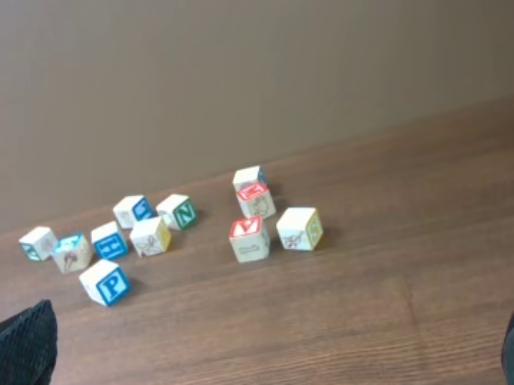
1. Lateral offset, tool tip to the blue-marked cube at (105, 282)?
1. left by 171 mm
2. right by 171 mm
1
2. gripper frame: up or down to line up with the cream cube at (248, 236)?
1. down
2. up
1
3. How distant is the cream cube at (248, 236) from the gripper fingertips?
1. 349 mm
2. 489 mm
1
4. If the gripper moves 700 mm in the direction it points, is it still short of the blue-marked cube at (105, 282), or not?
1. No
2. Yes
1
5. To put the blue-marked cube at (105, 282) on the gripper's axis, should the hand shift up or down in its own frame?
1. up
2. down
2
